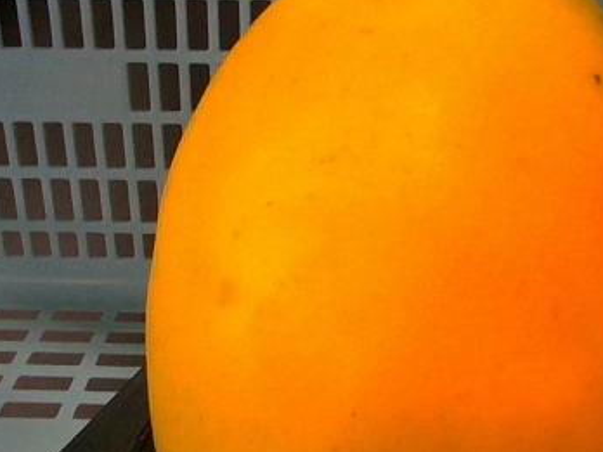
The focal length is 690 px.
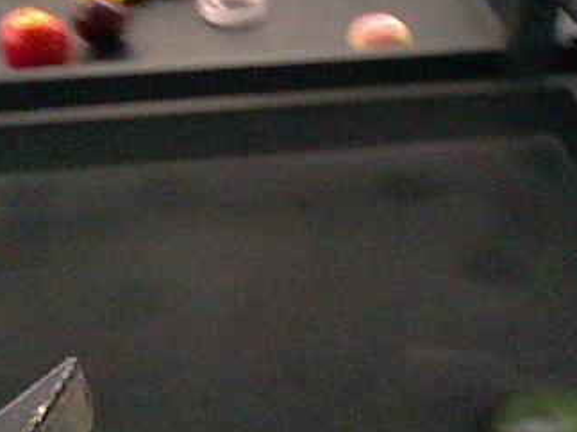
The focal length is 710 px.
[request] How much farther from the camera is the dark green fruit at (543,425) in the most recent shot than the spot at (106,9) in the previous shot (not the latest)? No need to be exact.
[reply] 21 cm
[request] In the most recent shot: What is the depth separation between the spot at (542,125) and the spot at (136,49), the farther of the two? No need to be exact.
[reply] around 21 cm
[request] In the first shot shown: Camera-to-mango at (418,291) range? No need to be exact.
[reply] around 6 cm
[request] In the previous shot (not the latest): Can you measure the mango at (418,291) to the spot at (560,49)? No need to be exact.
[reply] around 3 cm
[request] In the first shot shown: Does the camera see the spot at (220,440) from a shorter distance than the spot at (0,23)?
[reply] yes
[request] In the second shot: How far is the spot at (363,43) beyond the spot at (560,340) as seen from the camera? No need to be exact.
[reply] around 36 cm
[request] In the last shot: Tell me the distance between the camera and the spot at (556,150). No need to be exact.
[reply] around 82 cm
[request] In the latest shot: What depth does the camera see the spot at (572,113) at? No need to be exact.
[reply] around 81 cm
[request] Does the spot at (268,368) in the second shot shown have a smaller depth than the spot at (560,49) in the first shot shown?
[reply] no
